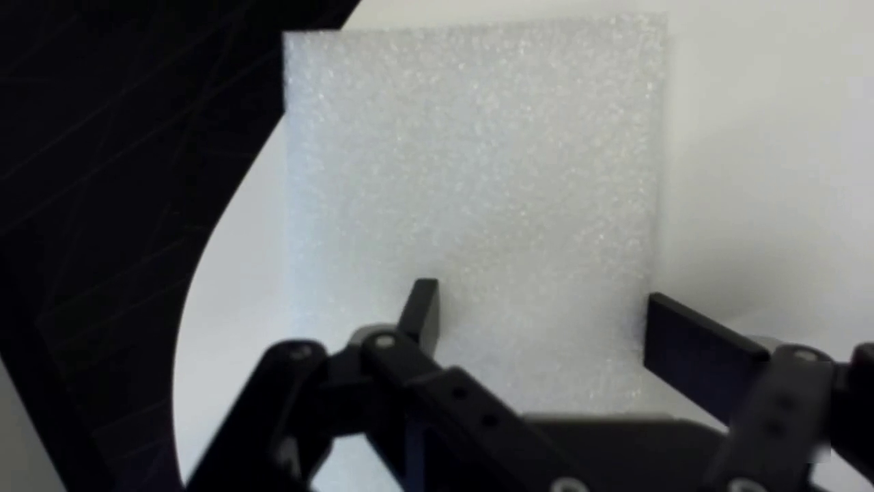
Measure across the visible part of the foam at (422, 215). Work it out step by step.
True size ≈ 11.8 cm
Endpoints: (288, 218), (655, 212)
Size in pixels = √((655 - 288)² + (218 - 212)²) = 367 px
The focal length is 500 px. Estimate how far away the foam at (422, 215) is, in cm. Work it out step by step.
Distance = focal length · true size / size in pixels = 500 · 11.8 / 367 = 16.1 cm
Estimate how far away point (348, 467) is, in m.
0.18
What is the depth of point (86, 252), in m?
1.15
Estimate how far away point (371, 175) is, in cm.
16.2
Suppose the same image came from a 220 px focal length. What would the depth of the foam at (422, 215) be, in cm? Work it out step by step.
Distance = focal length · true size / size in pixels = 220 · 11.8 / 367 = 7.1 cm
